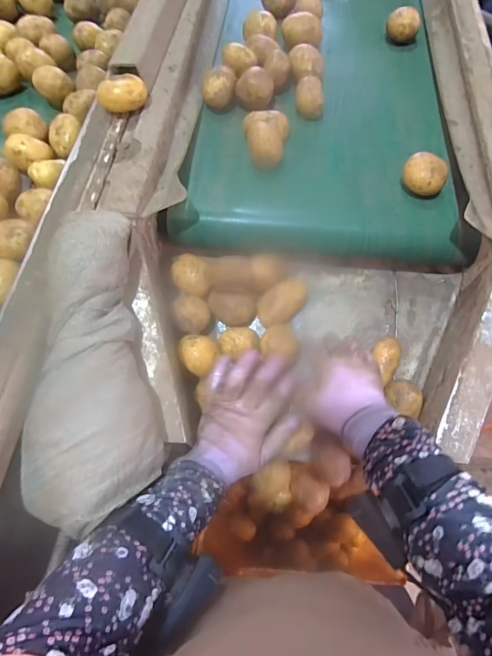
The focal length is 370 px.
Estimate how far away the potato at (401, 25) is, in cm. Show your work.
Edges: (404, 6), (403, 45)
True size ~ 6.7 cm
Apparent size = sqrt((404 - 403)**2 + (45 - 6)**2) = 39 px
Distance = focal length * true size / apparent size = 370 * 6.7 / 39 = 63.6 cm
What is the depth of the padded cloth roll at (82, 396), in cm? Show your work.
Edges: (80, 210), (78, 541)
True size ~ 31.8 cm
Apparent size = sqrt((80 - 78)**2 + (541 - 210)**2) = 331 px
Distance = focal length * true size / apparent size = 370 * 31.8 / 331 = 35.5 cm
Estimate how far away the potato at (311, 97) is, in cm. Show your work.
Edges: (310, 75), (310, 120)
True size ~ 6.7 cm
Apparent size = 120 - 75 = 45 px
Distance = focal length * true size / apparent size = 370 * 6.7 / 45 = 55.1 cm
